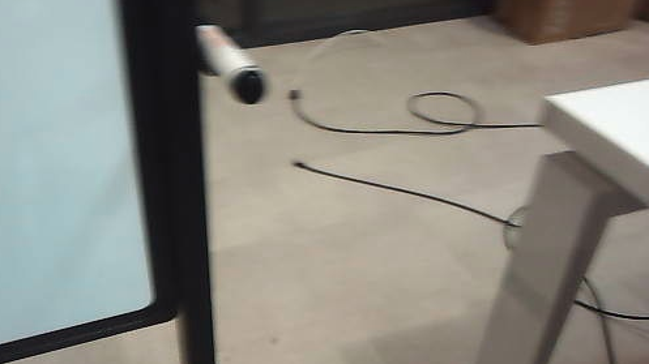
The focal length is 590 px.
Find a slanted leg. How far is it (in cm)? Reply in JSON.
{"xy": [524, 334], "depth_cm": 54.3}
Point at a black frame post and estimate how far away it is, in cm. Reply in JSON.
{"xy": [173, 163], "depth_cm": 31.6}
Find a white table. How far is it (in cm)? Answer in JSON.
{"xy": [628, 124], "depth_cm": 42.3}
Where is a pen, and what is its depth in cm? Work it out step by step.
Location: (226, 61)
Edges: (216, 76), (242, 50)
Apparent span = √((242 - 216)² + (76 - 50)²) = 37 px
Real span ≈ 1.8 cm
Depth = focal length · real span / apparent span = 590 · 1.8 / 37 = 28.7 cm
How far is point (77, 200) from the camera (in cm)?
32.3
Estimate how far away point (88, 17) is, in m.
0.270
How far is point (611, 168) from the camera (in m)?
0.413
